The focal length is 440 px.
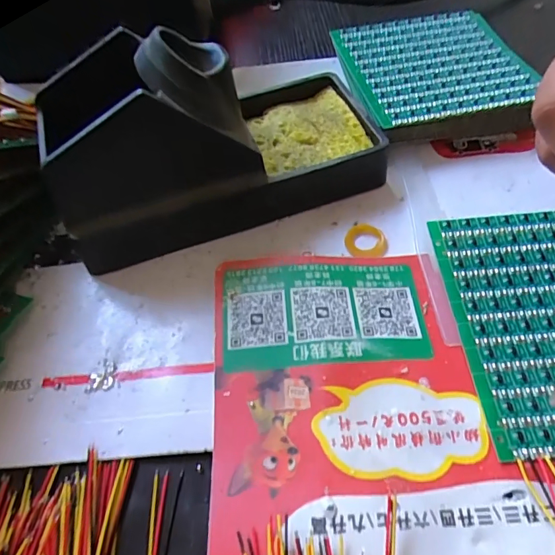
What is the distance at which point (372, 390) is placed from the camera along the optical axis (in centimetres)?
16.0

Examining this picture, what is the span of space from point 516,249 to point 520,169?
0.062 metres

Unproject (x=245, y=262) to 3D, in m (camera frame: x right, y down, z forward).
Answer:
(-0.014, -0.006, 0.190)

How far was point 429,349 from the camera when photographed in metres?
0.170

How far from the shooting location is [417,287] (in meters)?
0.187

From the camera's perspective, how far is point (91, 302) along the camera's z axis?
195mm

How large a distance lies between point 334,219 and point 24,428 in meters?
0.158

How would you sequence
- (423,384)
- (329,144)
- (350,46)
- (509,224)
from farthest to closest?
1. (350,46)
2. (329,144)
3. (509,224)
4. (423,384)

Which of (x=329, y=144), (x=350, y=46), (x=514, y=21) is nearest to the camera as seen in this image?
(x=329, y=144)

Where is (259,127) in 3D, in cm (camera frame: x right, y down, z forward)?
(-0.9, -7.8, 23.0)

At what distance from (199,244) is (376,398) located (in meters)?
0.107

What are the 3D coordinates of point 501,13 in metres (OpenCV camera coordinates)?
(0.176, -0.207, 0.345)

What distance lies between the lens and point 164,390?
0.555 ft

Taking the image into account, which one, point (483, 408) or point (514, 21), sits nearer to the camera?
point (483, 408)

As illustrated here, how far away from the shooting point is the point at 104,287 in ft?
0.653

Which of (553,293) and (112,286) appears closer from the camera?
(553,293)

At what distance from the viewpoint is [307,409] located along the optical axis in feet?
0.515

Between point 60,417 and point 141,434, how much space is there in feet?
0.110

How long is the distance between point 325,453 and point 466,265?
0.097 metres

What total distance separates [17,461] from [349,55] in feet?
0.847

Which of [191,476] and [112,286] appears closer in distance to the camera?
[191,476]

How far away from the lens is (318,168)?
0.202 m

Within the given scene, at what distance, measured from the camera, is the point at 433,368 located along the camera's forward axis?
0.540 feet
